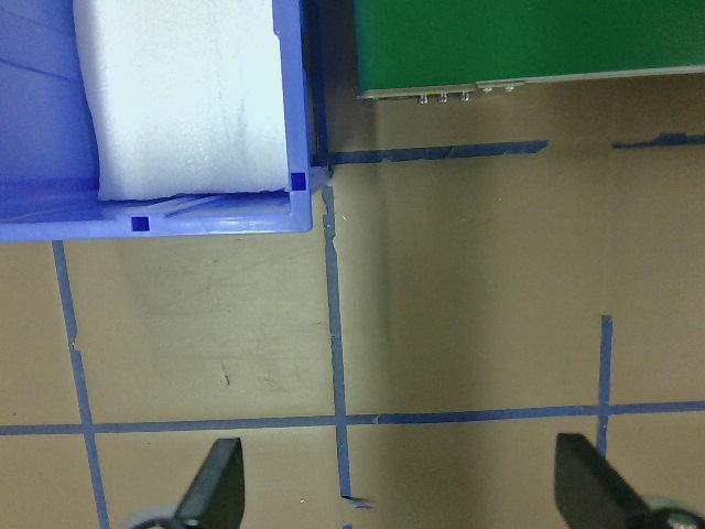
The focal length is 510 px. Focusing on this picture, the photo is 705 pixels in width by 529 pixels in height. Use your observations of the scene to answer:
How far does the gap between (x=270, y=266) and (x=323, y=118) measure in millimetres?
134

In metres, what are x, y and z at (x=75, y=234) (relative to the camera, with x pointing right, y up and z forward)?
(-0.166, 0.019, 0.302)

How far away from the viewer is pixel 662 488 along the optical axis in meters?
0.482

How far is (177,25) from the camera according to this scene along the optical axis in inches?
14.92

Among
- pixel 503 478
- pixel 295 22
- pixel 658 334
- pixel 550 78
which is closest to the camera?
pixel 295 22

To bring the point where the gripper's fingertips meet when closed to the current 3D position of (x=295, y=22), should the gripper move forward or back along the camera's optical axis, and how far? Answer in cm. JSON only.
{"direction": "forward", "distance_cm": 11.6}

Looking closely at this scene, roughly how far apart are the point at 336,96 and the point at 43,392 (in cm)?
38.4

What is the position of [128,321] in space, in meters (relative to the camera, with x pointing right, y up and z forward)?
(-0.206, -0.049, 0.463)

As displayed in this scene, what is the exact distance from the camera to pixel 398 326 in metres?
0.457

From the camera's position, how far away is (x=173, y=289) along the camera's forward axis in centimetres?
45.5

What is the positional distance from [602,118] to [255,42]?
28.1cm

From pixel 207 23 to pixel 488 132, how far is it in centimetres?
23.4

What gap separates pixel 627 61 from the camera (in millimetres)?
339

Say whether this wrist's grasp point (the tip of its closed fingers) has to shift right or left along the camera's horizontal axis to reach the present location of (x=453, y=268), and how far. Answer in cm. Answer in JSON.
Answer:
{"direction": "right", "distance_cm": 7.3}

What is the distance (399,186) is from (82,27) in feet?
0.888

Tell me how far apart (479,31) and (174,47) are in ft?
0.729

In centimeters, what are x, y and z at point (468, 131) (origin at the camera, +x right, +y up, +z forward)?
(9.3, 11.1, 42.0)

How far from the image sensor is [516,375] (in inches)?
18.24

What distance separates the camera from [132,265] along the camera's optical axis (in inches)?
17.78

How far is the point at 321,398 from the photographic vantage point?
47.3 centimetres

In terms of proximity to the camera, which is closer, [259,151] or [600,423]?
[259,151]

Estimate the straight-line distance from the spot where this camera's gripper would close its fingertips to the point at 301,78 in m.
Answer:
0.207

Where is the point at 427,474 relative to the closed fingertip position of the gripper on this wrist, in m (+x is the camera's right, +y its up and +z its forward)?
(0.057, -0.140, 0.326)

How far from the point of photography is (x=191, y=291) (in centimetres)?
45.5

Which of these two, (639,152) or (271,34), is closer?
(271,34)

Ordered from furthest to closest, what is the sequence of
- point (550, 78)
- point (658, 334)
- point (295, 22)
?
point (658, 334), point (550, 78), point (295, 22)
